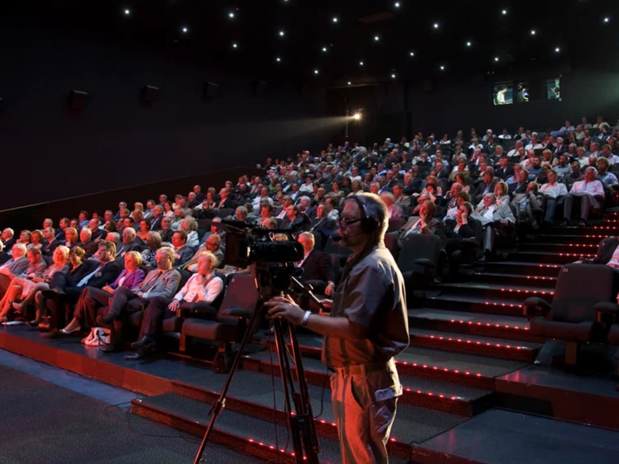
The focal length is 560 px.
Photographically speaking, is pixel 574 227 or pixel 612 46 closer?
pixel 574 227

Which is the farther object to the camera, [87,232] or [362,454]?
[87,232]

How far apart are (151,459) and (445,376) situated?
1803mm

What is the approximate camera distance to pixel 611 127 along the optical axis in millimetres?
11600

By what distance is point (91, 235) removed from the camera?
845cm

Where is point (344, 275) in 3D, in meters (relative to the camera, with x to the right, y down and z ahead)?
(0.11, 0.14, 1.83)

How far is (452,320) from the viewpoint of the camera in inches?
170

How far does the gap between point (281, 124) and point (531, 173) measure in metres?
9.16

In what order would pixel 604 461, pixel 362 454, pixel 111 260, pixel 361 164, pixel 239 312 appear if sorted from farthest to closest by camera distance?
1. pixel 361 164
2. pixel 111 260
3. pixel 239 312
4. pixel 604 461
5. pixel 362 454

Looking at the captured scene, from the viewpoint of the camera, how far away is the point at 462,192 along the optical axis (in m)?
6.32

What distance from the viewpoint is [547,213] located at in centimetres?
672

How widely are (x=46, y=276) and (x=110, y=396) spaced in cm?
290

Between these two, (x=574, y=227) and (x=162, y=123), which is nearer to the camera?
(x=574, y=227)

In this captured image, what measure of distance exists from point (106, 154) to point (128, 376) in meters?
8.68

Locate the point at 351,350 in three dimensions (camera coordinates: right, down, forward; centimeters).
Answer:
(13, 37, 174)

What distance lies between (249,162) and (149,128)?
3.16 m

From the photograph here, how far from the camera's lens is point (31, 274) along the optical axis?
638 centimetres

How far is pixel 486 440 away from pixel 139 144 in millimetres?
11181

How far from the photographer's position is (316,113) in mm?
17186

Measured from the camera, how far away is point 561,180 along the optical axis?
7612 mm

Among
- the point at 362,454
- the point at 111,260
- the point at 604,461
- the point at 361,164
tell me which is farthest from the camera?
the point at 361,164

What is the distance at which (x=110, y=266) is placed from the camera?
5770mm

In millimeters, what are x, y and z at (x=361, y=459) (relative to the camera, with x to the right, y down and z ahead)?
(161, 714, 1748)
